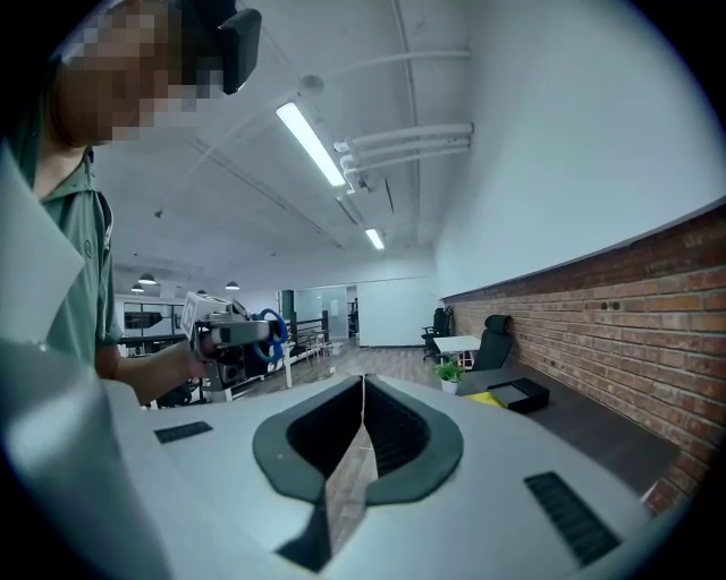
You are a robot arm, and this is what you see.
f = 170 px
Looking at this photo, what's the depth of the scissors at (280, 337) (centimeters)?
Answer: 21.8 centimeters.
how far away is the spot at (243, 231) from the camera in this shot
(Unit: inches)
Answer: 138.1 inches.
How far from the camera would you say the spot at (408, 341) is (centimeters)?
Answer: 465.2 centimeters.
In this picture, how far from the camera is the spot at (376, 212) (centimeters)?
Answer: 250.4 centimeters.
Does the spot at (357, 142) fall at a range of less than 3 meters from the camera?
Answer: Yep.
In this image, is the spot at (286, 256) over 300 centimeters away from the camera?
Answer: Yep.
